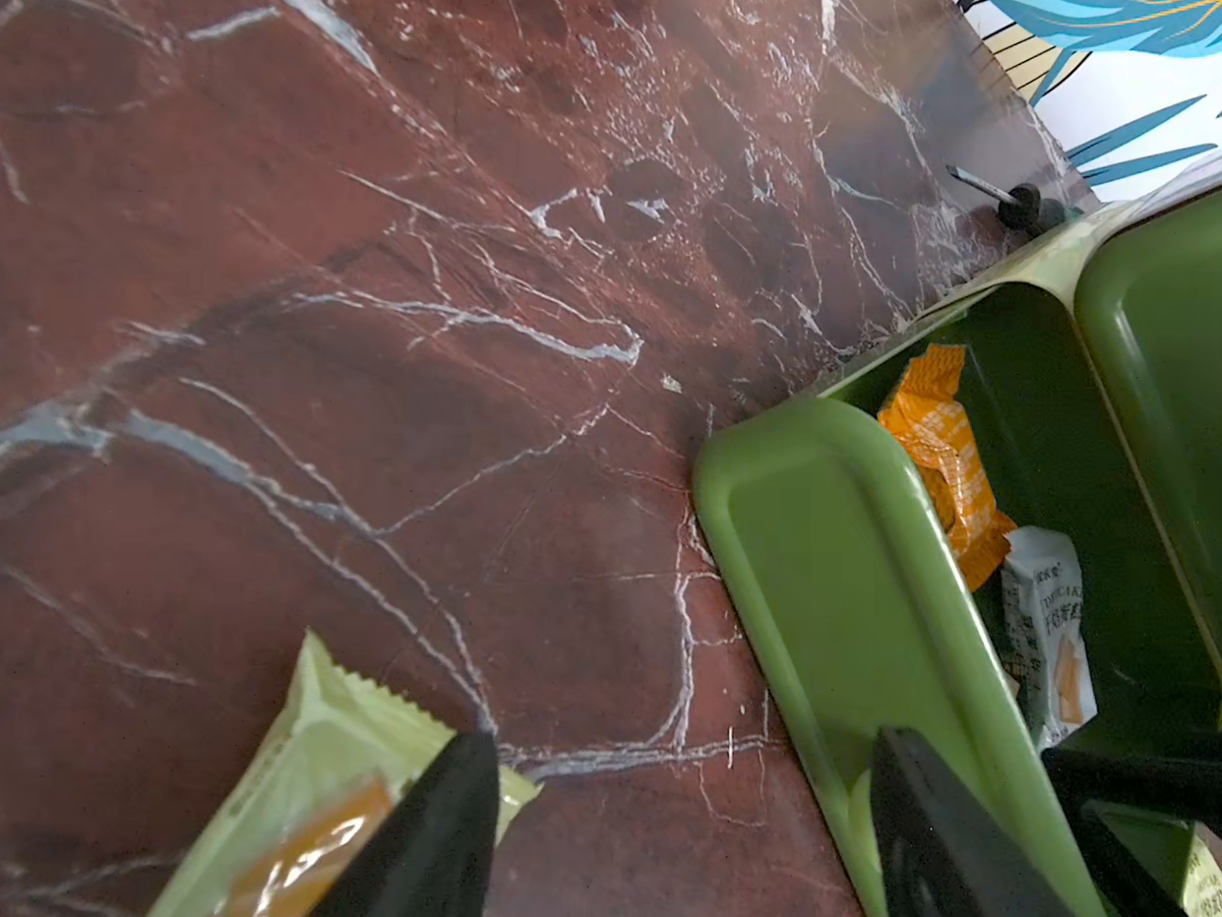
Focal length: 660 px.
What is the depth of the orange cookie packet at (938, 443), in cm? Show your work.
Real size ≈ 8.5 cm
Opposite edges: (914, 358), (979, 587)
Apparent size = √((979 - 914)² + (587 - 358)²) = 238 px
Distance from the camera = focal length · real size / apparent size = 660 · 8.5 / 238 = 23.6 cm
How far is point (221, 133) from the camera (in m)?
0.143
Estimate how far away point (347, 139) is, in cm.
16.1
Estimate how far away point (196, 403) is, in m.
0.127
